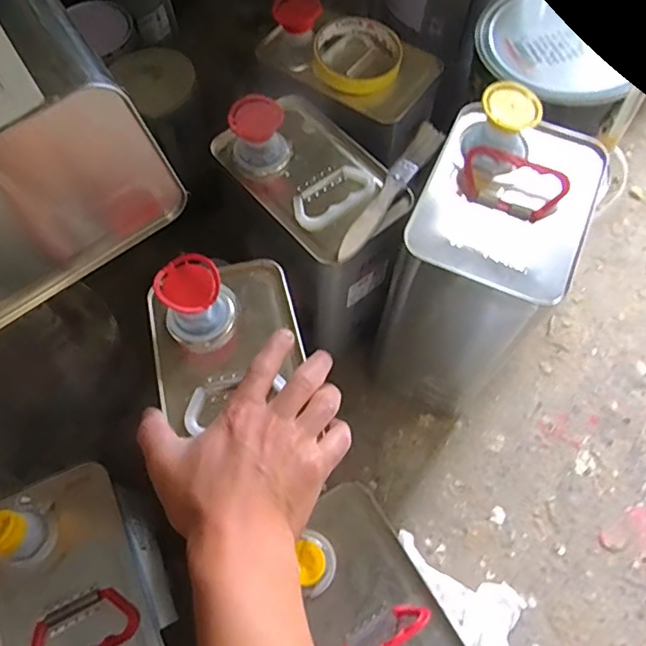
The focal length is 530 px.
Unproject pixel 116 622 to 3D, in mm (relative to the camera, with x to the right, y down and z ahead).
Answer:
(-155, 225, 401)

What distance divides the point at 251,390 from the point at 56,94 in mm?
202

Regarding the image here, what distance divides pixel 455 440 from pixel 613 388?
209 mm

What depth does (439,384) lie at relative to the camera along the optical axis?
57.6cm

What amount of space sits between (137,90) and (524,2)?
0.417m

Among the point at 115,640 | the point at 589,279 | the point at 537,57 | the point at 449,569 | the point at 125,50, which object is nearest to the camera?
the point at 115,640

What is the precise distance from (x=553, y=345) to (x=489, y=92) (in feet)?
1.249

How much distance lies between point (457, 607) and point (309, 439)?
32.0 centimetres

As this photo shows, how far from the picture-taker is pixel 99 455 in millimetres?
626

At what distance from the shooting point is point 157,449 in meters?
0.339

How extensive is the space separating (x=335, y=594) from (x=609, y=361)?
1.480ft

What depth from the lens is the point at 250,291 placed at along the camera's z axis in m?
0.414

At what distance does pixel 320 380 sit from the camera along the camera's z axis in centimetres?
37.6

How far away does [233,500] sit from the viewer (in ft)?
1.013

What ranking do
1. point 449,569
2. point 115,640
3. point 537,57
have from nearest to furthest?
point 115,640 → point 537,57 → point 449,569

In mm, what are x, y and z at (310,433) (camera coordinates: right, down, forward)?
(-8, 72, 351)

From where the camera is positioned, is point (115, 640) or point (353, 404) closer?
point (115, 640)

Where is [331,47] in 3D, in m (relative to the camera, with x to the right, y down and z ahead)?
(0.009, -0.274, 0.531)

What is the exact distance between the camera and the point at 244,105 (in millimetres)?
438

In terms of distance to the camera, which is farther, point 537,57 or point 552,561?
point 552,561

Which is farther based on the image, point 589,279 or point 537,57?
point 589,279

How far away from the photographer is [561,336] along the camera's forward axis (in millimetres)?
678

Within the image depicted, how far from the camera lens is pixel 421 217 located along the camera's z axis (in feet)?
1.318
